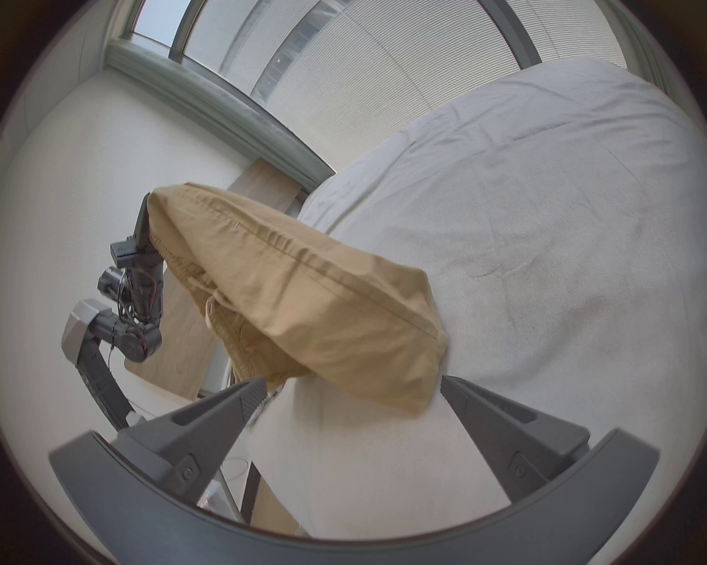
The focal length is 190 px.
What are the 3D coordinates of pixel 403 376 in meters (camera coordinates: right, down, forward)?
(0.051, 0.093, 0.174)

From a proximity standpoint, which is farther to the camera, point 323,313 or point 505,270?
point 505,270

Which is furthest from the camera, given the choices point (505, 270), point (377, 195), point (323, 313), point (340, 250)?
point (377, 195)

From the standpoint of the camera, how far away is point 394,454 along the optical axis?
0.596 ft

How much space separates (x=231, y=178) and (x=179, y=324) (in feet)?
3.23

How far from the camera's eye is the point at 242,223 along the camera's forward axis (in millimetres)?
184

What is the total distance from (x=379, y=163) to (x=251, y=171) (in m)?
0.92

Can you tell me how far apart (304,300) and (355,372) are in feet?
0.27

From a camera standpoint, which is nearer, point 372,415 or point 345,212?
point 372,415

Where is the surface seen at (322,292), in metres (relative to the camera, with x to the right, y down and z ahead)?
(-0.026, 0.008, 0.159)

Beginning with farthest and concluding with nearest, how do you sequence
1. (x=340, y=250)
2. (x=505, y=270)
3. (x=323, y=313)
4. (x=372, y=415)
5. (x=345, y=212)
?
1. (x=345, y=212)
2. (x=372, y=415)
3. (x=505, y=270)
4. (x=340, y=250)
5. (x=323, y=313)

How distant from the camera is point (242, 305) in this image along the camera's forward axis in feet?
0.56

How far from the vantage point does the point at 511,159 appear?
25.3 cm

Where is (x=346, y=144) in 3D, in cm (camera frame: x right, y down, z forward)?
(-4.2, -94.0, 112.6)

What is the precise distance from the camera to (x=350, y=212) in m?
0.63

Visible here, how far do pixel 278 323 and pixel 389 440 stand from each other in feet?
0.66

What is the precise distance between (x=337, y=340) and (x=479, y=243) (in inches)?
9.40

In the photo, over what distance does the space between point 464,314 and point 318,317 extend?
178mm

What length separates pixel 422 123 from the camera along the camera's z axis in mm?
650

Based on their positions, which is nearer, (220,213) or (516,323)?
(516,323)

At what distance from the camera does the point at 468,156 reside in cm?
34.3

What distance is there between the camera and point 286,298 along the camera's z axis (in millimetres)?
166

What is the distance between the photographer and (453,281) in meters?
0.25
